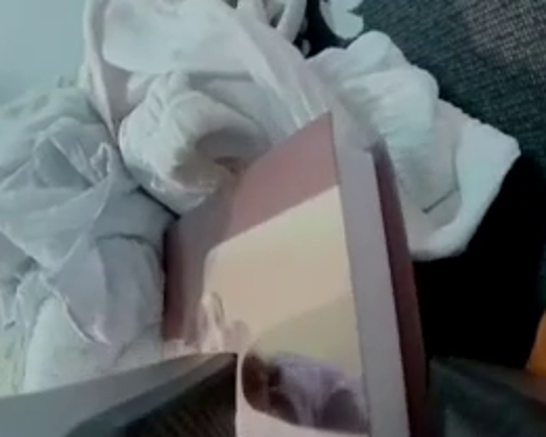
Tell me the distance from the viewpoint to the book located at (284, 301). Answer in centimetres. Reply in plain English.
The range from the camera to the book located at (284, 301) is 8.9 cm.
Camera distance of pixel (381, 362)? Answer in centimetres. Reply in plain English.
Pixel (381, 362) lies at roughly 7.7 cm from the camera.
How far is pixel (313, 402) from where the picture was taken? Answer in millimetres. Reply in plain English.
Pixel (313, 402) lies at roughly 72 mm from the camera.
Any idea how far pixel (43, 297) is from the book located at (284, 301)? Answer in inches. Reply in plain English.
The book located at (284, 301) lies at a distance from pixel (43, 297) of about 6.0 in.
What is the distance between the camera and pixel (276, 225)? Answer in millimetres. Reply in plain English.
The z-distance from the camera to pixel (276, 225) is 95 mm.
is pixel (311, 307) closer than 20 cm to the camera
yes
